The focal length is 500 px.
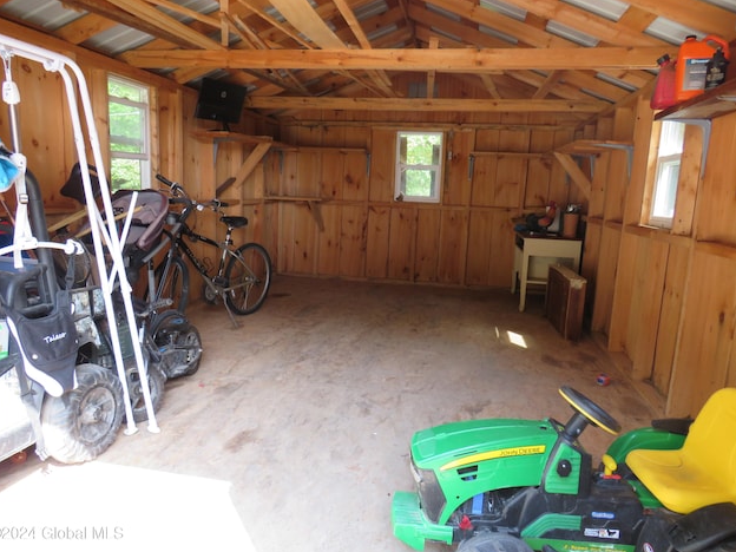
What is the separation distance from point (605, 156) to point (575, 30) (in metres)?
1.72

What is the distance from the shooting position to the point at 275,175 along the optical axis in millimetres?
7473

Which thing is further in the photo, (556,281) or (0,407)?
(556,281)

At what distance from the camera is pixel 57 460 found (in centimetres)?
235

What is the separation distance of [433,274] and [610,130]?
9.86 ft

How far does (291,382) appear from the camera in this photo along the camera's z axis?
347 centimetres

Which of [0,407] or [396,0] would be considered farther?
[396,0]

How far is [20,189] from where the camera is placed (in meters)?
2.10

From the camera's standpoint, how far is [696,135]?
297 centimetres

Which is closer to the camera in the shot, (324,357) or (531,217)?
(324,357)

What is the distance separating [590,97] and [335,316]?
3.61 metres

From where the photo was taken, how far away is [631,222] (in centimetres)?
398

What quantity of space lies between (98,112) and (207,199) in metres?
1.70

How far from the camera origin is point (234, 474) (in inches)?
91.6

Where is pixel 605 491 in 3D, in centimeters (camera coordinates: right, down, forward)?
(81, 73, 172)

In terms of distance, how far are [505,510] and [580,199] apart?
214 inches

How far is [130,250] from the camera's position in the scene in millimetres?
3254

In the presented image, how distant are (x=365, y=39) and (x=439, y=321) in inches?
110

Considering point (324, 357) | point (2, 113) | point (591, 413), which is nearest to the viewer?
point (591, 413)

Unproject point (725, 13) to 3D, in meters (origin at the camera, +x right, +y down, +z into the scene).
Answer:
(1.86, -1.37, 2.62)

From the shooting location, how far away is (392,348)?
430 cm

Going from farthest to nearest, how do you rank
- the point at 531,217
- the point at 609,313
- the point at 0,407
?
the point at 531,217
the point at 609,313
the point at 0,407

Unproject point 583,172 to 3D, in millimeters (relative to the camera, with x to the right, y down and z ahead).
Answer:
(2523, -1210, 5893)
